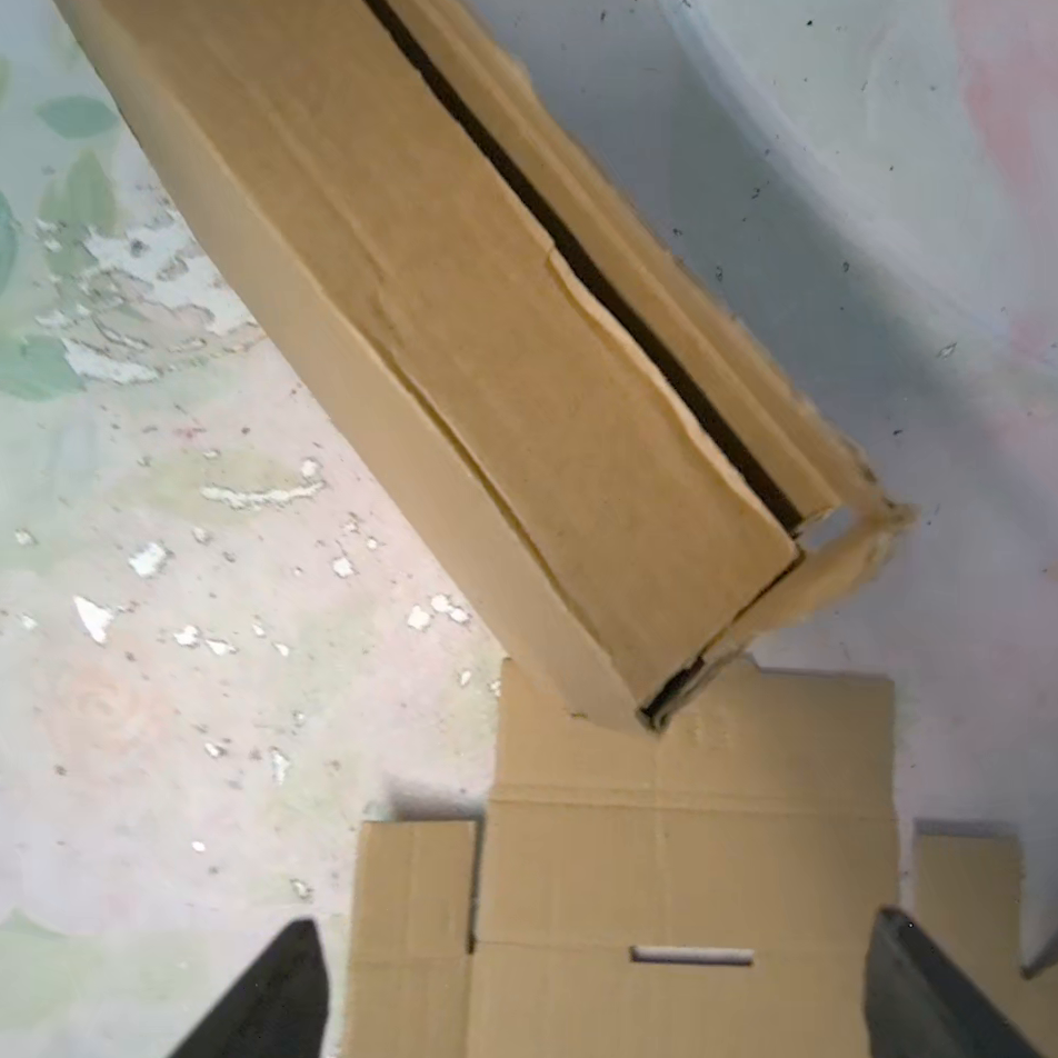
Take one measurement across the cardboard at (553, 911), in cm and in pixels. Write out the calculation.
Actual span ≈ 16.9 cm
Opposite edges: (355, 911), (876, 911)
Apparent span = 876 - 355 = 521 px
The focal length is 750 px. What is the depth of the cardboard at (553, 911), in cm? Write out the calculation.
Distance from the camera = focal length · actual span / apparent span = 750 · 16.9 / 521 = 24.3 cm
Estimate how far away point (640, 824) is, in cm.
24.9
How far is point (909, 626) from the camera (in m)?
0.266
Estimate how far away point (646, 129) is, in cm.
28.6
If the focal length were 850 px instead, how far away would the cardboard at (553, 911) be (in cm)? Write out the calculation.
Distance from the camera = focal length · actual span / apparent span = 850 · 16.9 / 521 = 27.6 cm
